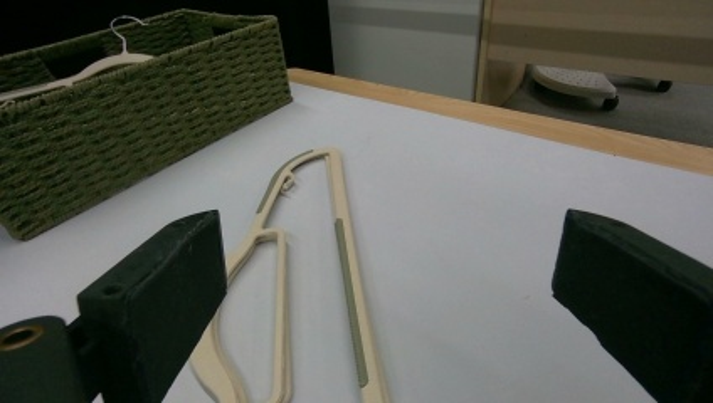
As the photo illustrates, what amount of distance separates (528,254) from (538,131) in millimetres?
238

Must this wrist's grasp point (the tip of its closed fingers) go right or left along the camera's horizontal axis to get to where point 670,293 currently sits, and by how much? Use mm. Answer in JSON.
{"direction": "right", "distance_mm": 48}

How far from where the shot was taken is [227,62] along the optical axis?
46.4 centimetres

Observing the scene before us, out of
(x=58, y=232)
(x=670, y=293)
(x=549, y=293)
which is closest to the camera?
(x=670, y=293)

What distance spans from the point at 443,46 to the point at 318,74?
98.1 cm

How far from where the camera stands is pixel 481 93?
5.002ft

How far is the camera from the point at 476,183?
360mm

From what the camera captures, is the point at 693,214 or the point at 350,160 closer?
the point at 693,214

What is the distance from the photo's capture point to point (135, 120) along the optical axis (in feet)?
1.326

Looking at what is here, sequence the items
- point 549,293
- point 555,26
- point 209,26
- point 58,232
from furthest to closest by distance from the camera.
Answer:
point 555,26 → point 209,26 → point 58,232 → point 549,293

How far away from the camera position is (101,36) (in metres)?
0.556

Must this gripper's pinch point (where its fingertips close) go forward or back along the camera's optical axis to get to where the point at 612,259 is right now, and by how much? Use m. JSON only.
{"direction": "back", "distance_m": 0.035}

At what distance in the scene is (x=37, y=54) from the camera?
0.512 metres

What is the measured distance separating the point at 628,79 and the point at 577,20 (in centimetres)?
91.1

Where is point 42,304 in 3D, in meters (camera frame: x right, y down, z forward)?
(-0.256, 0.085, 0.297)

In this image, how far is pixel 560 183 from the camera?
1.136 feet

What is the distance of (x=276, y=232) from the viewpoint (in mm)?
325

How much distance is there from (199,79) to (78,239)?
22.1 centimetres

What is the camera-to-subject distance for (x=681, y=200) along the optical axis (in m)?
0.312

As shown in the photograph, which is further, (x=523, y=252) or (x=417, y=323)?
(x=523, y=252)

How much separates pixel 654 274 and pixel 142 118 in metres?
0.464

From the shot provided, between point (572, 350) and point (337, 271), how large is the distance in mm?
168

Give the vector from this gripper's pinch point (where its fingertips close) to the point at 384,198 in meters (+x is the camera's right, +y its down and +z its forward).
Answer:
(0.019, -0.009, 0.245)

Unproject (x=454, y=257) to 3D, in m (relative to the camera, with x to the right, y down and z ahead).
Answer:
(0.079, 0.045, 0.290)

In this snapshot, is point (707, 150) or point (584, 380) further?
point (707, 150)

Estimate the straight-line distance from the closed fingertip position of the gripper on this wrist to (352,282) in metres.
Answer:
0.171

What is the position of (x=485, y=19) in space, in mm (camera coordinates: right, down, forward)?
(486, -686, 1368)
